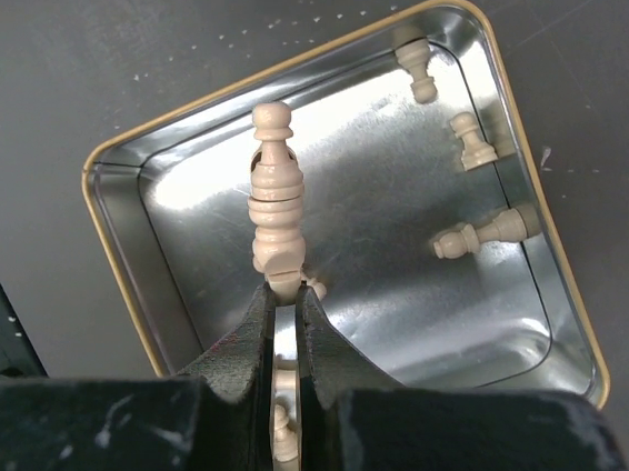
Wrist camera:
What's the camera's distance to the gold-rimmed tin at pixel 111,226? 0.196 meters
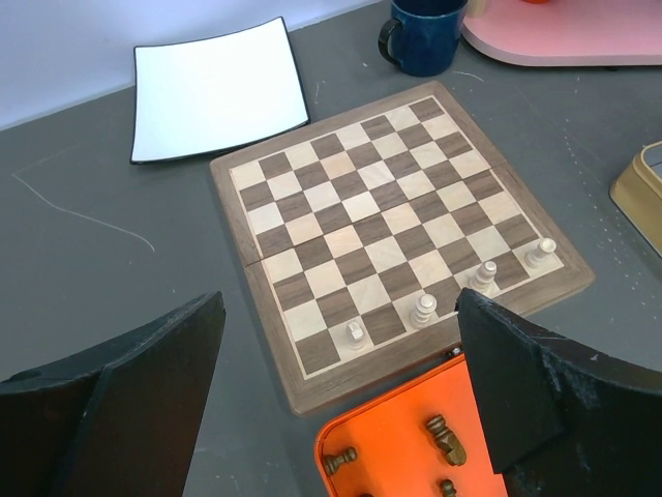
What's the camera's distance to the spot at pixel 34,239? 0.451 meters
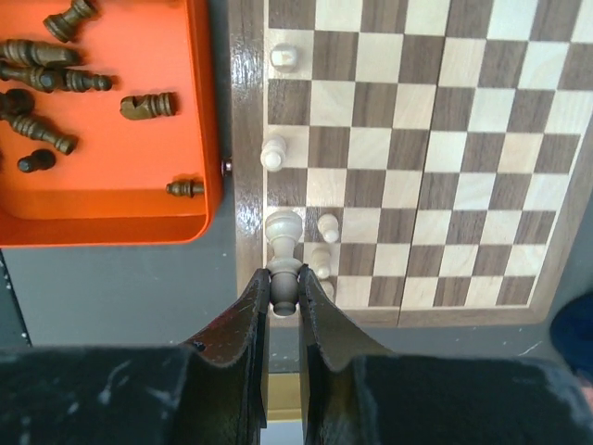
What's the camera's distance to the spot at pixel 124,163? 0.285 meters
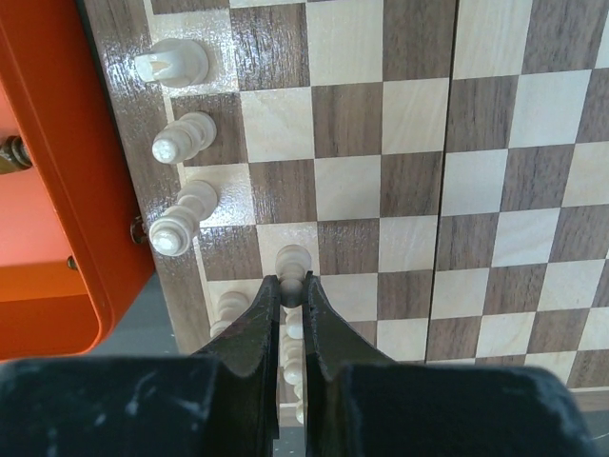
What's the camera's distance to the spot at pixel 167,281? 0.196 meters
